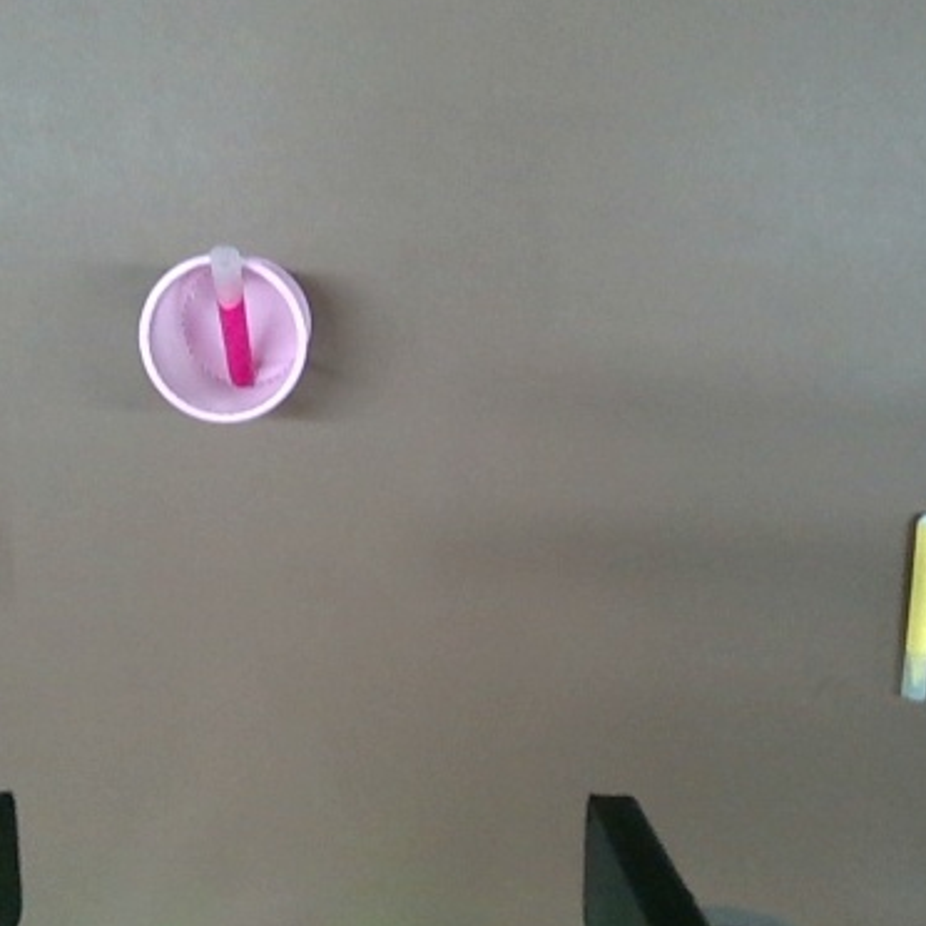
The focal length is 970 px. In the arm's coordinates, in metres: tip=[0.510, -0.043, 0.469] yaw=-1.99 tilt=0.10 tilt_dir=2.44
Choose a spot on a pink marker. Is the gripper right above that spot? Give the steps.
Pink marker: at (225, 260)
Where the gripper would land: (367, 453)
Offset right in the image ~ -0.069 m
Offset up in the image ~ 0.119 m
Image right, in the arm's axes = (cos(yaw), sin(yaw)) = (cos(-1.99), sin(-1.99)) = (-0.407, -0.913)
Image up, in the arm's axes = (-sin(yaw), cos(yaw)) = (0.913, -0.407)
Move = offset right * image right + offset up * image up = -0.069 * (-0.407, -0.913) + 0.119 * (0.913, -0.407) = (0.137, 0.015) m
Target = tip + move = (0.510, -0.043) + (0.137, 0.015) = (0.647, -0.028) m
Distance to move = sqrt(0.137**2 + 0.015**2) = 0.138 m
Lined up (within 0.02 m)? 0.138 >= 0.02, so no
